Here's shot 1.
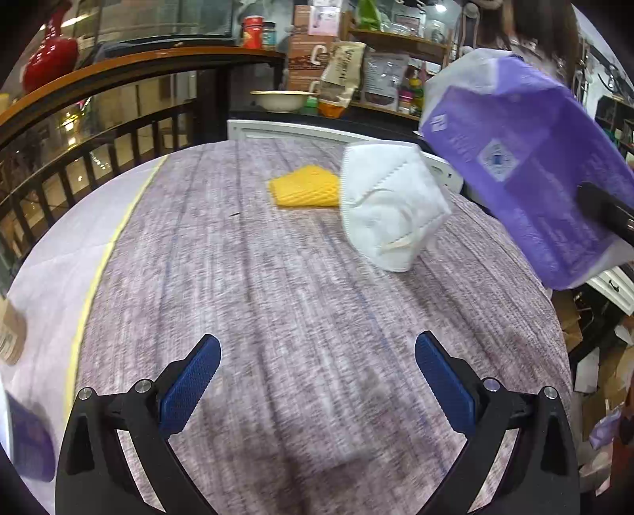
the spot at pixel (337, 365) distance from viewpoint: 0.150 m
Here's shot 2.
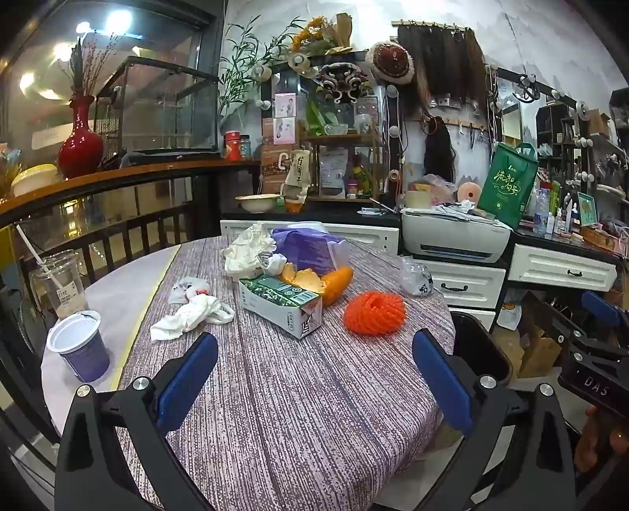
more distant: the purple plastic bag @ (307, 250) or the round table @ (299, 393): The purple plastic bag
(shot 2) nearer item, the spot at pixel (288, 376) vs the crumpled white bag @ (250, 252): The spot at pixel (288, 376)
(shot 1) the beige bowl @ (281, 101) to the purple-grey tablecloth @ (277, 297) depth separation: 0.431 m
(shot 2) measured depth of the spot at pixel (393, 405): 0.186 m
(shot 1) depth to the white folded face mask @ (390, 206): 0.196 m
